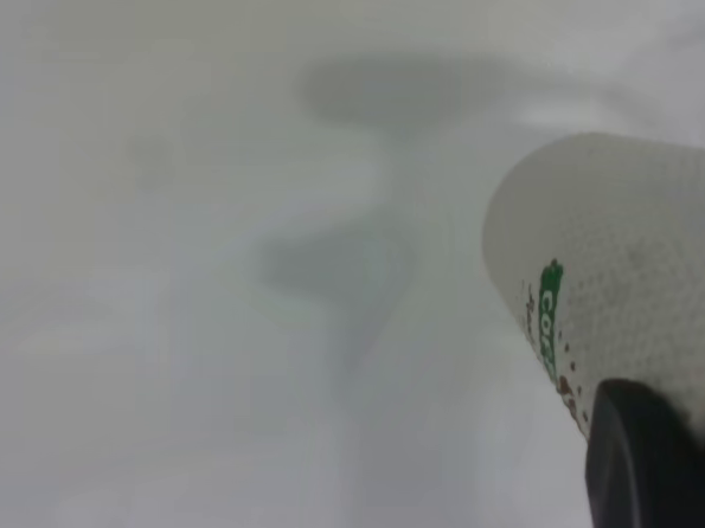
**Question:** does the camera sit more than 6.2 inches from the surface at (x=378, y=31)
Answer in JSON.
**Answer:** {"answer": true}

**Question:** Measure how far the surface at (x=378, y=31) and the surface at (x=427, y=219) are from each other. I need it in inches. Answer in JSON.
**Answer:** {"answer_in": 3.5}

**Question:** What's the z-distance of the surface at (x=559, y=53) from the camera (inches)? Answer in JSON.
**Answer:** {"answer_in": 12.9}

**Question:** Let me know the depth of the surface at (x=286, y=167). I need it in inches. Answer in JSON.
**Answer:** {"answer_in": 13.9}

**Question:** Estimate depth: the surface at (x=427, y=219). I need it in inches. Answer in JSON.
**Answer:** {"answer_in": 13.6}

